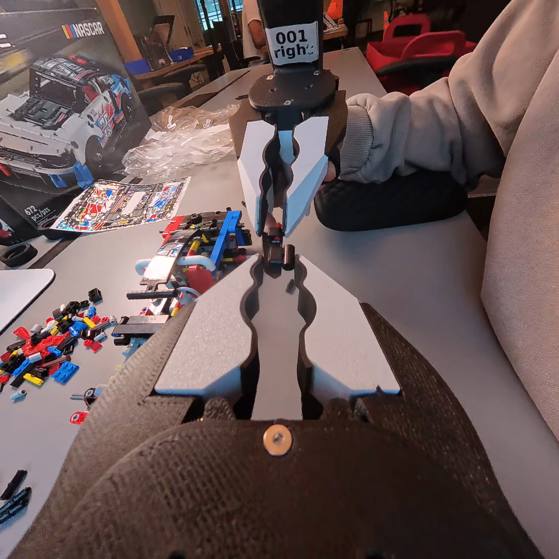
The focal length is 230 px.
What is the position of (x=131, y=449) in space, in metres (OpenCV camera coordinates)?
(-0.033, 0.038, 0.052)

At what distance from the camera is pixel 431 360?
18.0 centimetres

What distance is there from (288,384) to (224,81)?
144.3 centimetres

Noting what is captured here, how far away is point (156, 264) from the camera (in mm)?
200

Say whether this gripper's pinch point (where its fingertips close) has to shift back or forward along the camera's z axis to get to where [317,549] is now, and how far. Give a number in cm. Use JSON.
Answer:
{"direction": "back", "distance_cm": 11.5}

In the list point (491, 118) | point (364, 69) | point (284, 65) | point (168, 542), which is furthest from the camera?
point (364, 69)

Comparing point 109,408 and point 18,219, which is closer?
point 109,408

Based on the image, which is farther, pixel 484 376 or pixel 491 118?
pixel 491 118

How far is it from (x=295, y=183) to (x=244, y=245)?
0.166m

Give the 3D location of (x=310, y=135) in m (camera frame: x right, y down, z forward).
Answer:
(0.023, -0.107, 0.174)

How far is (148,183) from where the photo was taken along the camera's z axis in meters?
0.509

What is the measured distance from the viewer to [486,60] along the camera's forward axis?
0.777ft

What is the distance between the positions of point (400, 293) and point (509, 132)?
20.8 centimetres

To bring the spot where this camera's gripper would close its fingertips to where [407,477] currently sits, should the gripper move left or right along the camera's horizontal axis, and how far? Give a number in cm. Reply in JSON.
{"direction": "right", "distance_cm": 2.5}

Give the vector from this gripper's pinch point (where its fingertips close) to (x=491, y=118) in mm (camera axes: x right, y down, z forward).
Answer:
(223, -155, 94)

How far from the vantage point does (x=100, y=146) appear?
494mm

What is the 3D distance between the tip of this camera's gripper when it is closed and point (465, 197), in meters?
0.276

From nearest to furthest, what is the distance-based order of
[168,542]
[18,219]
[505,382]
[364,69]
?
[168,542], [505,382], [18,219], [364,69]

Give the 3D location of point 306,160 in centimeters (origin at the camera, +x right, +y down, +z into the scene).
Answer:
(1.9, -8.3, 16.4)

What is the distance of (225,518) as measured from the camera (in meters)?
0.040

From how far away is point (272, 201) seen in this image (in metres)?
0.212

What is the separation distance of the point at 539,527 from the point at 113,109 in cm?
80.3

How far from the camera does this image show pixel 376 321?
3.42 inches

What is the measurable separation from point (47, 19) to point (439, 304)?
2.392ft

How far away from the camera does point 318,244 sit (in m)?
0.291

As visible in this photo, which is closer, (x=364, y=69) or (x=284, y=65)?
(x=284, y=65)

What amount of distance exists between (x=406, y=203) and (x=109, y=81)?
64.7cm
